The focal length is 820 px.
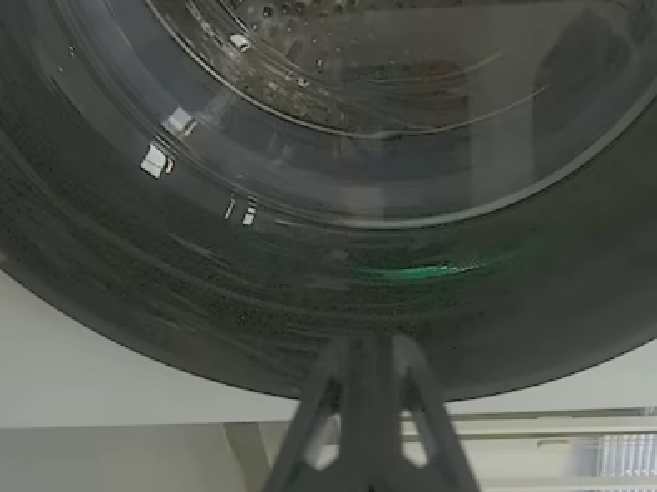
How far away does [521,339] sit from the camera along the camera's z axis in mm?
430

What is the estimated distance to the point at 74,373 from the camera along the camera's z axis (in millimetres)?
502

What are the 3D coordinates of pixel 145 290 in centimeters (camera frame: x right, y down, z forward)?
(-9.7, 2.4, 43.9)

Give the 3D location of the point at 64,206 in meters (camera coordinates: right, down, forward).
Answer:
(-0.134, -0.019, 0.420)

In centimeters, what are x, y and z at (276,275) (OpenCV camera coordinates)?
(-2.8, 1.7, 46.3)

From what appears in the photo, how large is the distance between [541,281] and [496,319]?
3.2cm

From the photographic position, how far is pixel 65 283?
1.397 feet

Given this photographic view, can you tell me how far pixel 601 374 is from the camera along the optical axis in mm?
468

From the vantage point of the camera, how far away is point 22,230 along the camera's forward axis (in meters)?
0.415

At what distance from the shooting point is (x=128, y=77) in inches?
17.29

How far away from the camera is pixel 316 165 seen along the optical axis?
453mm

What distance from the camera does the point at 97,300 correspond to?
43.0cm

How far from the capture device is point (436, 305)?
1.470ft
